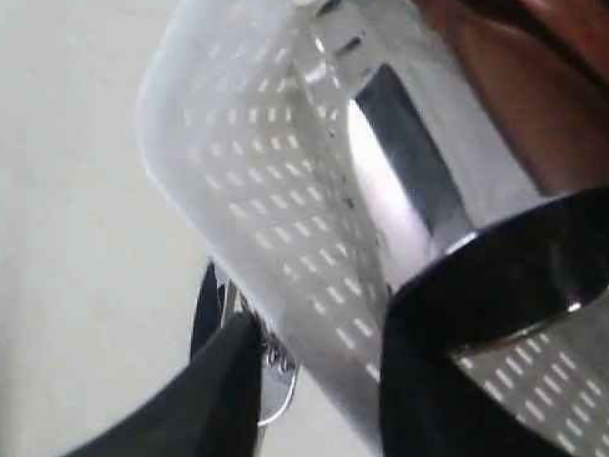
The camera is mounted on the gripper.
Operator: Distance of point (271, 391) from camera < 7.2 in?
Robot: No.
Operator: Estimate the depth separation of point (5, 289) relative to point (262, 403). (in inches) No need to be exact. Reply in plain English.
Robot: 4 in behind.
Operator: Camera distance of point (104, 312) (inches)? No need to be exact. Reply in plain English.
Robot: Estimated at 12 in.
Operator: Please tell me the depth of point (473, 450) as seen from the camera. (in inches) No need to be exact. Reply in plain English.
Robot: I'd estimate 3 in.
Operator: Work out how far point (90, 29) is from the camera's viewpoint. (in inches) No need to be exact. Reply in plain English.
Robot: I'd say 11 in.
